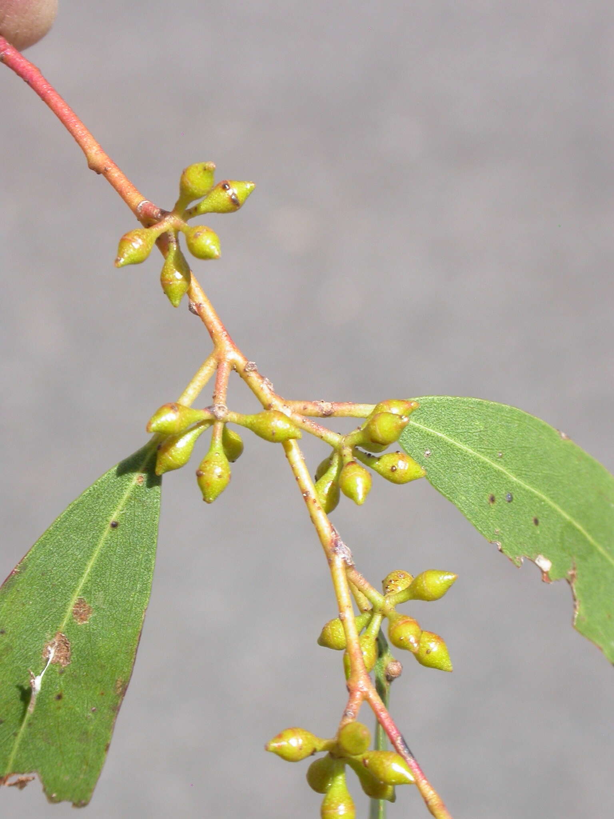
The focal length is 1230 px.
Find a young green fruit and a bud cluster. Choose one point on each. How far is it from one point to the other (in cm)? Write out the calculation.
Young green fruit: at (224, 198), depth ≈ 14.6 cm
Bud cluster: at (178, 224), depth ≈ 14.9 cm
Gap in the image plane ≈ 0.6 cm
Depth gap = 14.9 - 14.6 = 0.3 cm
Distance = √(gap in the image plane² + depth gap²) = √(0.6² + 0.3²) = 0.7 cm
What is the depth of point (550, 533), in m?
0.17
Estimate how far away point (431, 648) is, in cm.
14.0
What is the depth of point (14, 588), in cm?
16.4
